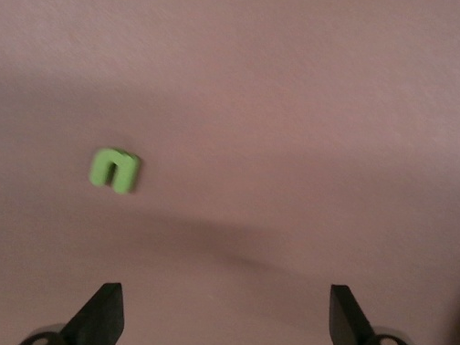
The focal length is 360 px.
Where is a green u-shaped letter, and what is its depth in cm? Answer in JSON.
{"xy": [114, 166], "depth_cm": 21.4}
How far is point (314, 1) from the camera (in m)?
0.19
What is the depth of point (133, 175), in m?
0.21
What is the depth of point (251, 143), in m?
0.21
